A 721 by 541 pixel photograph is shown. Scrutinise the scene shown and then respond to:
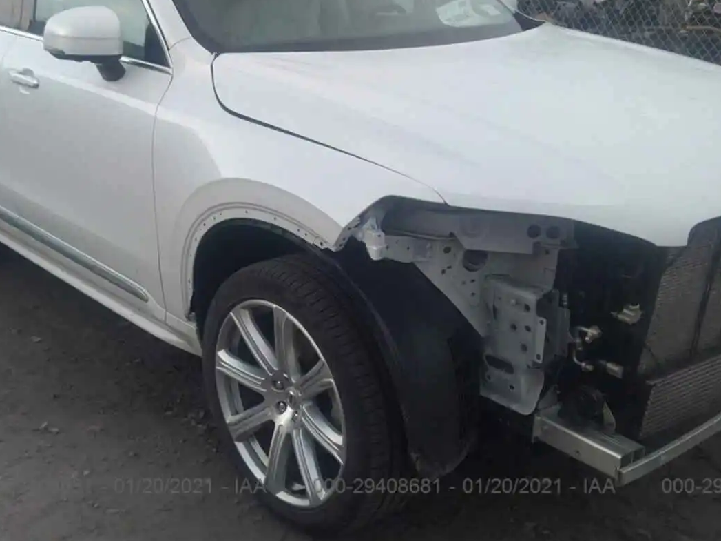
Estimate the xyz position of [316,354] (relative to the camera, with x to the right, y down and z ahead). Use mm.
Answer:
(-134, 251, 3018)

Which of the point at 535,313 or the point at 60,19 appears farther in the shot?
the point at 60,19

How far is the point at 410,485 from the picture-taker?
3.11 metres

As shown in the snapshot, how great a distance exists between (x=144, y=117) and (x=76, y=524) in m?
1.38

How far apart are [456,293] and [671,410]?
0.71 meters

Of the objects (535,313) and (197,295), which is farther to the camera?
(197,295)

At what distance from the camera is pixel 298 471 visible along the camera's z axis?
10.7 ft

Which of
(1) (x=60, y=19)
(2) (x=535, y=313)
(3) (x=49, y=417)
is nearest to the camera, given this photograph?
(2) (x=535, y=313)

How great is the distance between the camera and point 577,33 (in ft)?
14.2

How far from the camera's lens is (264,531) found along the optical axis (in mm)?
3301

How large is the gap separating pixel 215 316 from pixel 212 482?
674 millimetres

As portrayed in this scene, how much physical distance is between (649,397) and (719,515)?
2.93 ft

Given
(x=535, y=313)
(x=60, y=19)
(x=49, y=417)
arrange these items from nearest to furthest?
(x=535, y=313) → (x=60, y=19) → (x=49, y=417)

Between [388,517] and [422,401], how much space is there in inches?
21.5

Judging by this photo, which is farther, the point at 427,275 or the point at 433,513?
the point at 433,513

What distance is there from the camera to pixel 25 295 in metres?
5.25

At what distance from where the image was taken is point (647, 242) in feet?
8.30

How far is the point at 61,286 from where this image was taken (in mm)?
5379

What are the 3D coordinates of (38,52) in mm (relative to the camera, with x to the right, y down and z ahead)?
(-1309, -885, 3996)

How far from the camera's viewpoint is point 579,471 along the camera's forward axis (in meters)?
3.68

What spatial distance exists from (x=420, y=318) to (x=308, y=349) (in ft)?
1.51

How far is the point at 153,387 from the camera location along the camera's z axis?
14.0 feet

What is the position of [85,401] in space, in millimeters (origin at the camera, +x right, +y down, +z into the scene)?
(-1138, 541, 4125)
